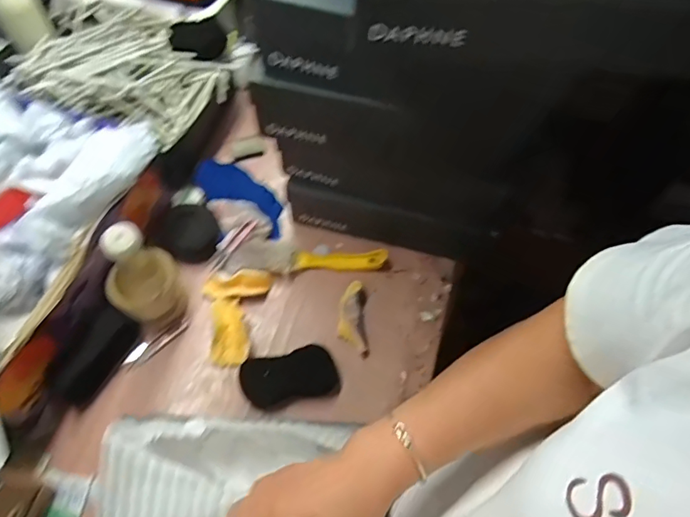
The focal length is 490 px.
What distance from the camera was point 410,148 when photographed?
578 millimetres

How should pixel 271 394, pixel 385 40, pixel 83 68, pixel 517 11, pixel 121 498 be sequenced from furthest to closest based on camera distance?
pixel 83 68
pixel 271 394
pixel 121 498
pixel 385 40
pixel 517 11

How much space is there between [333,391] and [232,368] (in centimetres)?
13.9

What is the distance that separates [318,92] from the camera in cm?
52.2

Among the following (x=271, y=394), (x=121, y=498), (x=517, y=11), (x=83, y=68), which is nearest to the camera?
(x=517, y=11)

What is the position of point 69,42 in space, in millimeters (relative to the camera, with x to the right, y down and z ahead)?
(-437, -343, 737)

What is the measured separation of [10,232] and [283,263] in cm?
36.0

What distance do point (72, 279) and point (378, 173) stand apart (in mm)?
399

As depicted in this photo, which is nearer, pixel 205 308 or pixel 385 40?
pixel 385 40

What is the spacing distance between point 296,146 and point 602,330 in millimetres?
422

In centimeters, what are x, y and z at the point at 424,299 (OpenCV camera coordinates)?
(11.4, 6.0, 72.1)

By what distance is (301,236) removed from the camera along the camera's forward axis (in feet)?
2.456

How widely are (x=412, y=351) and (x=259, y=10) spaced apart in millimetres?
461

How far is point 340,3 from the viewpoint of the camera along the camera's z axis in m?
0.434

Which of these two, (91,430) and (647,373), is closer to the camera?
(647,373)

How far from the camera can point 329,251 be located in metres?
0.752

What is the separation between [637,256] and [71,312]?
61.7 centimetres

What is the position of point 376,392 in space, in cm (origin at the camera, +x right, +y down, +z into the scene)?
(4.1, 18.0, 65.6)

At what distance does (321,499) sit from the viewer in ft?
1.101

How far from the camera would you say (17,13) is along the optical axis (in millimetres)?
746

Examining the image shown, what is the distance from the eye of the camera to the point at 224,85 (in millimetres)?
769

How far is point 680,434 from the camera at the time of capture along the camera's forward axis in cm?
22.0

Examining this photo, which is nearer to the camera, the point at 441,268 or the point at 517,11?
the point at 517,11
